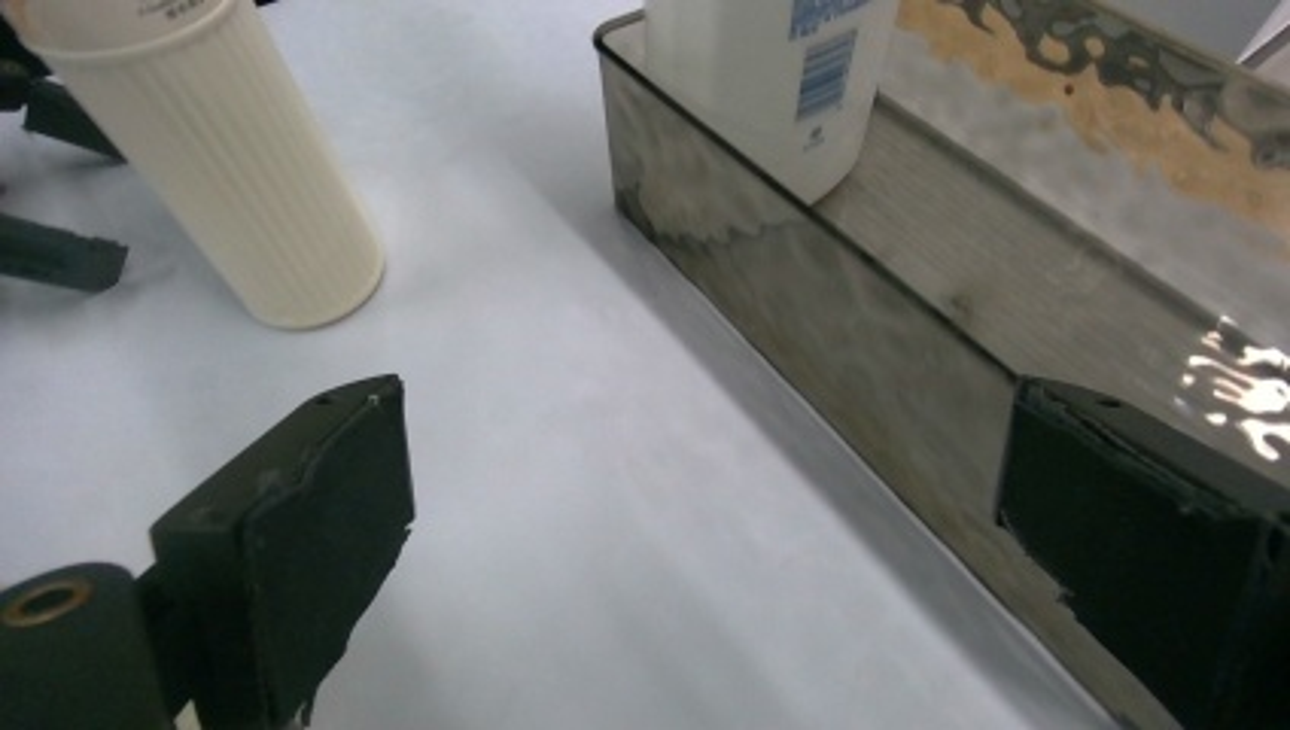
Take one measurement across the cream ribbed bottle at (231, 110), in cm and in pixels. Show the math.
Real size ≈ 5.3 cm
Endpoints: (148, 181), (285, 65)
Apparent size = √((285 − 148)² + (181 − 65)²) = 180 px
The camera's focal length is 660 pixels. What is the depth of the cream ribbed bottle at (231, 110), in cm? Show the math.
Depth = focal length × real size / apparent size = 660 × 5.3 / 180 = 19.4 cm
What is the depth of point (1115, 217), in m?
0.259
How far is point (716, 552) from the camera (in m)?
0.202
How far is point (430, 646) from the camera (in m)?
0.190
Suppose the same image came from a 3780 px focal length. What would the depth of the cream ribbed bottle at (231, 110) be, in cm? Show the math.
Depth = focal length × real size / apparent size = 3780 × 5.3 / 180 = 111.3 cm
